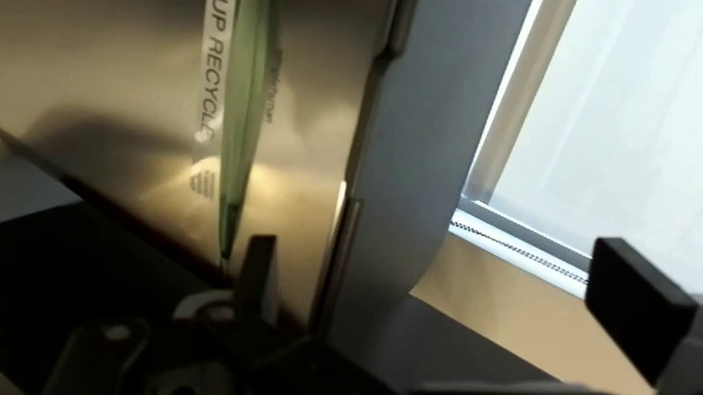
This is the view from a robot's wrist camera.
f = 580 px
The distance between the lens and the spot at pixel column 700, row 353 is 9.8 cm.
The Euclidean distance from the spot at pixel column 83, row 120 to the spot at pixel column 435, row 334 measures 23.0 cm.
Weighing the spot at pixel column 689, row 65 against the spot at pixel column 209, row 162 for camera distance, the nearer is the spot at pixel column 209, row 162.
The vector from the spot at pixel column 620, row 77 to the spot at pixel column 700, row 353 has a length of 72.1 cm.
In camera coordinates, the spot at pixel column 435, row 334 has a depth of 35.4 cm.
Ranking the spot at pixel column 294, row 156 and the spot at pixel column 620, row 77 by depth, the farther comes out as the spot at pixel column 620, row 77.
